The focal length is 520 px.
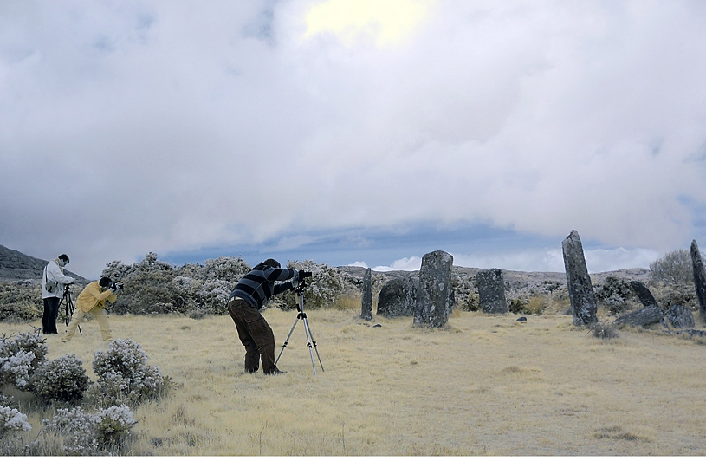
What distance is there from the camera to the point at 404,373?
877cm

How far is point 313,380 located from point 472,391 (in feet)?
7.81

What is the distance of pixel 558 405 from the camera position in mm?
6653

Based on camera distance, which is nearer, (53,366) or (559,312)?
(53,366)

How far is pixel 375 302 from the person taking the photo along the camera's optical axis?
22.5m

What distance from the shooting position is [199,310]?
1823 centimetres

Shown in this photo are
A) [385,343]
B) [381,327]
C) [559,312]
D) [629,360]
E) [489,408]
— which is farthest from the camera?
[559,312]

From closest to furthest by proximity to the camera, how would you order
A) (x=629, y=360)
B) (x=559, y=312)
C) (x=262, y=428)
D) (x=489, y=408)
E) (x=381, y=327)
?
(x=262, y=428) → (x=489, y=408) → (x=629, y=360) → (x=381, y=327) → (x=559, y=312)

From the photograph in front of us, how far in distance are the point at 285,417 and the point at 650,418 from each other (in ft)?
13.8

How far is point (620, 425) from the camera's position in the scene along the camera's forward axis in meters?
5.65

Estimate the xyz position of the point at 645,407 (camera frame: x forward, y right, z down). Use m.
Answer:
(6.49, 3.67, 2.14)

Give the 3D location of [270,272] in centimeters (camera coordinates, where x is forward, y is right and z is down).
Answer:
(839, -131, 57)

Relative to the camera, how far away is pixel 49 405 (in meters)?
6.30

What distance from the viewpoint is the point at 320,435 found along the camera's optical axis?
5.30 m

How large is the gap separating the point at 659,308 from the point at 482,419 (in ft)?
32.7

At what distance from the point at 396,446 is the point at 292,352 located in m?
5.82

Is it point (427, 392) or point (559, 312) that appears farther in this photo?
point (559, 312)

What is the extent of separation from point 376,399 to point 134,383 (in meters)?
3.02

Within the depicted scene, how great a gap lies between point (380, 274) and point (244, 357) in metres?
24.4

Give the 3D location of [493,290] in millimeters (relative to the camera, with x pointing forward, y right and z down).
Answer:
(19865, 5359, 2054)

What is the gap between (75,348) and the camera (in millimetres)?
10761

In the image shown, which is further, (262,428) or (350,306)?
(350,306)

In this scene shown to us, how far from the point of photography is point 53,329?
12.5 meters
